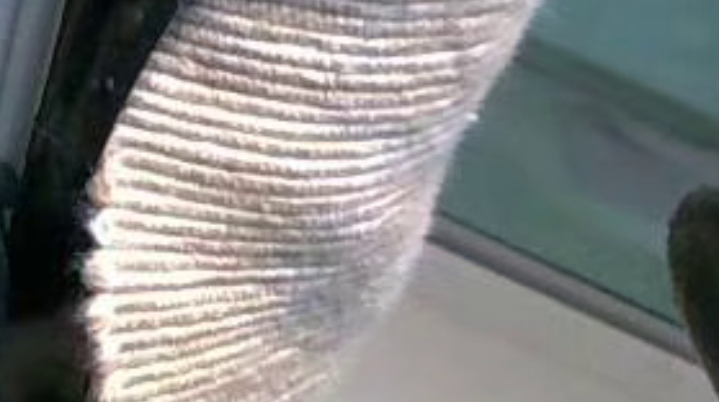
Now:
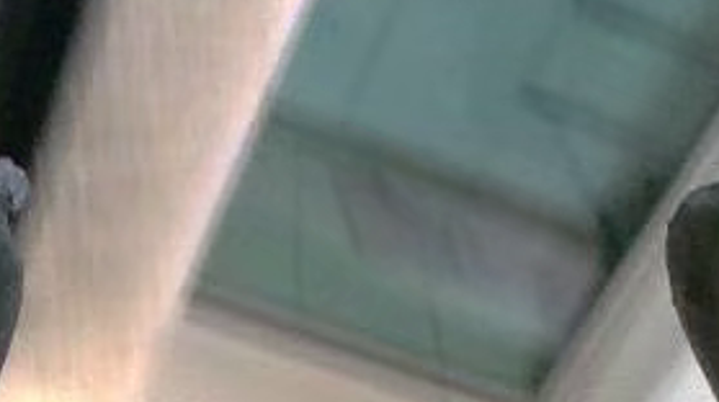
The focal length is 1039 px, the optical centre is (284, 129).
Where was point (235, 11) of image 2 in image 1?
moved
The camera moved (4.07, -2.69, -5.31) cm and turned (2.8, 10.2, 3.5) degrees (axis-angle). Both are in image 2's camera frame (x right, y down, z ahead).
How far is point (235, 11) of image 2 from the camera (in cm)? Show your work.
In image 1: it moved, so can't triangulate
Depth ≈ 10.9 cm
